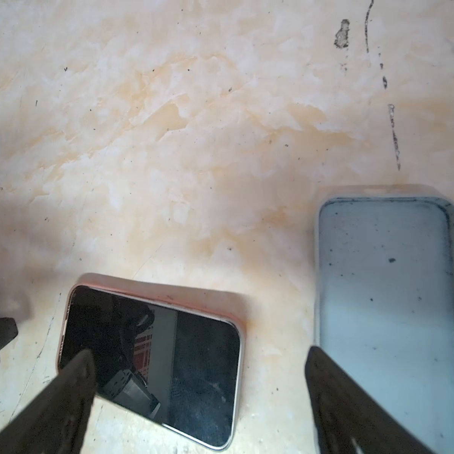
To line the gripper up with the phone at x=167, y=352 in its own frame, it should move 0.7 inches left and 2.8 inches down.
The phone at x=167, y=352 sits 3.8 inches from the gripper's fingertips.
